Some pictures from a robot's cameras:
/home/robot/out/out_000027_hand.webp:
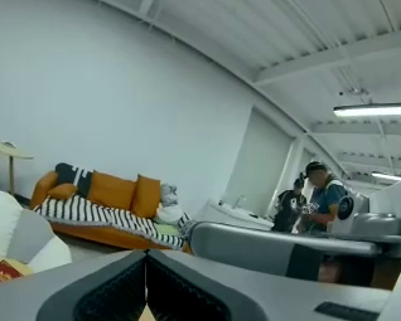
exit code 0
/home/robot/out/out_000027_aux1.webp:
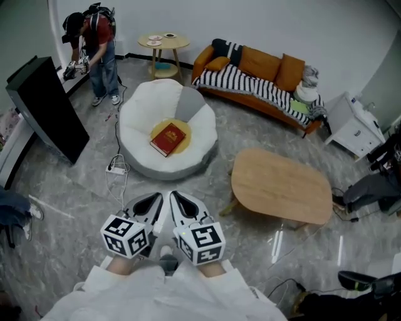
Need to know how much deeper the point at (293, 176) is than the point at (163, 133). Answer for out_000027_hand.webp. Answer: 155 cm.
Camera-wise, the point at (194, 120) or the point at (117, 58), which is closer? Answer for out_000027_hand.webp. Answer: The point at (117, 58).
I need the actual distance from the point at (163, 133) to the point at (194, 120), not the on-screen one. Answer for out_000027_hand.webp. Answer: 51 cm.
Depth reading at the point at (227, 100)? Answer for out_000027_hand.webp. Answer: 290 cm.
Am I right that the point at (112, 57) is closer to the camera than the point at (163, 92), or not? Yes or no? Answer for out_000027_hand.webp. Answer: Yes.
